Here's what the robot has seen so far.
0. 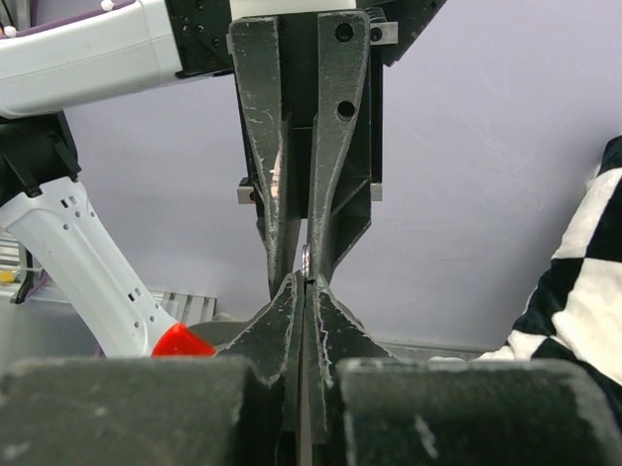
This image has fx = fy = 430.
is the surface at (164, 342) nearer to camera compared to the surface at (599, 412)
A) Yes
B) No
B

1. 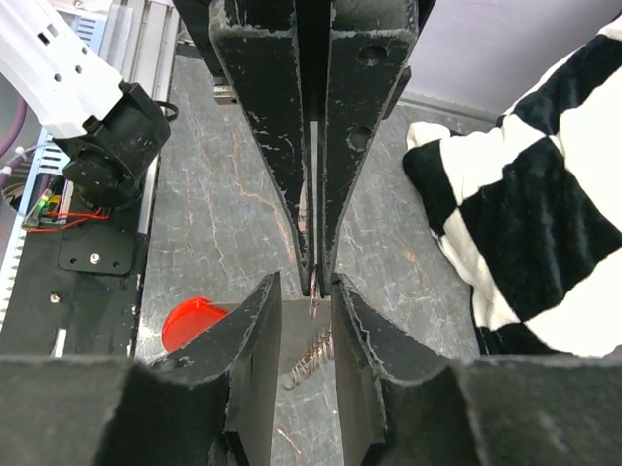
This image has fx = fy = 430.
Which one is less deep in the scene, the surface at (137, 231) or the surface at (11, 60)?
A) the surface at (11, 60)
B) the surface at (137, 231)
A

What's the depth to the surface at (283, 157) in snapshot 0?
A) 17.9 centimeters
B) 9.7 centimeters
A

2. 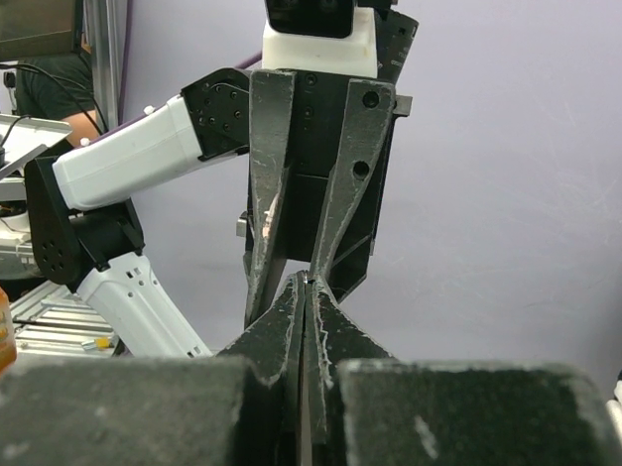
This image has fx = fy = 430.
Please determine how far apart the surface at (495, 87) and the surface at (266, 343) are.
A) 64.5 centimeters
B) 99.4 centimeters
A

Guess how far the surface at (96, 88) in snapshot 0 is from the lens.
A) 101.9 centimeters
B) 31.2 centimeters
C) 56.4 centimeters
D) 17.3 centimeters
B

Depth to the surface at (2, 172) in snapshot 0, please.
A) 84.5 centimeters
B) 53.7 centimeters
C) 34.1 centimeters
C

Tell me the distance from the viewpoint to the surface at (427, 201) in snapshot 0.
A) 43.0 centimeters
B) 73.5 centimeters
B

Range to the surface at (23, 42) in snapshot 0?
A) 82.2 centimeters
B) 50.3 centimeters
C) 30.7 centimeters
C

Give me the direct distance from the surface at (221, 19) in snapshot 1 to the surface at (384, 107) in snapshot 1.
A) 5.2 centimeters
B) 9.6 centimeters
A

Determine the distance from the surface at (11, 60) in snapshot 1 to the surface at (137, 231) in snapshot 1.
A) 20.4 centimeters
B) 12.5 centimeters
A

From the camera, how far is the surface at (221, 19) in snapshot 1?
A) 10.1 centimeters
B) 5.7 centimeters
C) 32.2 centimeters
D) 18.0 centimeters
A

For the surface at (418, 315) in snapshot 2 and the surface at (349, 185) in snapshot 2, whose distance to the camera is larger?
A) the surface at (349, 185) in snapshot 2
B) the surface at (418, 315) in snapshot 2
B

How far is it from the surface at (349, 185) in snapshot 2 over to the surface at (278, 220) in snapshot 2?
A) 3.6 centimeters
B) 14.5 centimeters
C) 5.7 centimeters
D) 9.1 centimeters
A

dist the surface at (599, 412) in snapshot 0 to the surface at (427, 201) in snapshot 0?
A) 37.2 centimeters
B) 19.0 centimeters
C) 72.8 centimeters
C

